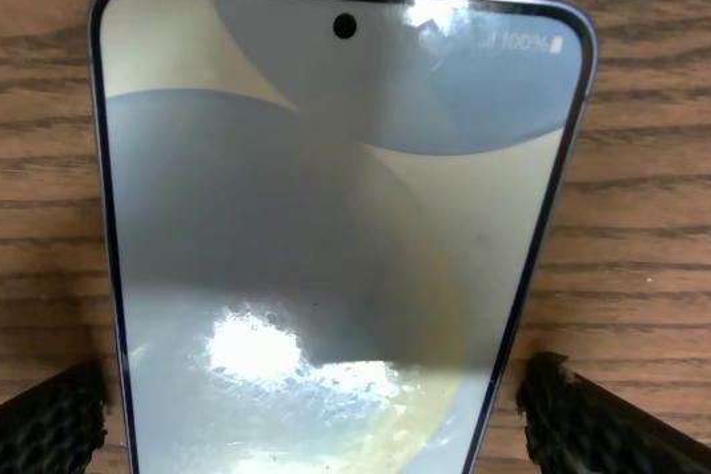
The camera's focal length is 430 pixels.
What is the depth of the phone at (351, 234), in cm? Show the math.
True span ≈ 7.5 cm
Edges: (107, 234), (543, 234)
Span in the image = 543 − 107 = 436 px
Depth = focal length × true span / span in the image = 430 × 7.5 / 436 = 7.4 cm
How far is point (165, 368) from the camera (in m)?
0.085
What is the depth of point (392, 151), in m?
0.068
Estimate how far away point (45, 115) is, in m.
0.074
